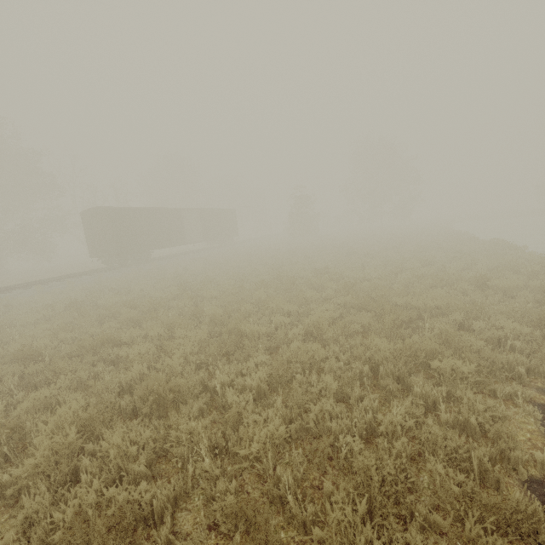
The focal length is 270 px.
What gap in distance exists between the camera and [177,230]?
27.0 meters

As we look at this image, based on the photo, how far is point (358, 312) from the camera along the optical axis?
7809 millimetres

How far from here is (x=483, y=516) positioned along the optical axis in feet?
8.03

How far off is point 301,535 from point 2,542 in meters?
2.69

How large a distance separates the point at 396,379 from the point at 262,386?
2324 mm

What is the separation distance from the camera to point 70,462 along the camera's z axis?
3545 millimetres

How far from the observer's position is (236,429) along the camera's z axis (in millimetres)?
3916

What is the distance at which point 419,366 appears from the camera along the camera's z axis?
507cm

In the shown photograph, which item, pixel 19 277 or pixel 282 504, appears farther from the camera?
pixel 19 277

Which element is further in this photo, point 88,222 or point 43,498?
point 88,222

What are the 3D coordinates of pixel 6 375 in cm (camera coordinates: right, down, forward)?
(-585, 228, 599)

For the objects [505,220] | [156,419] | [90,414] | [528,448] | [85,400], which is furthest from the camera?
[505,220]

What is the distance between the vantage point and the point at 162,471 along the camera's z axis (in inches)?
140

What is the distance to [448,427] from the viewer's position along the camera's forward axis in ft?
12.1

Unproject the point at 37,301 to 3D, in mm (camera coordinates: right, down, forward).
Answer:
(-11219, 1364, 13031)

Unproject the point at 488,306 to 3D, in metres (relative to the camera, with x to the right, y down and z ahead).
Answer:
(5.67, 0.88, 7.16)

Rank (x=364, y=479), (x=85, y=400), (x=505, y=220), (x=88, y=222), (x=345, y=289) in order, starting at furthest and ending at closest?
(x=505, y=220) → (x=88, y=222) → (x=345, y=289) → (x=85, y=400) → (x=364, y=479)

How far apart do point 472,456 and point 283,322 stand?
4.77 metres

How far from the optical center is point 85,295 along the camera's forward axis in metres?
12.5

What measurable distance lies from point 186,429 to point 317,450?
1.76m

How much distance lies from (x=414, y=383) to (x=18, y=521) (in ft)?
16.6

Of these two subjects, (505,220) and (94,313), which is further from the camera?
(505,220)
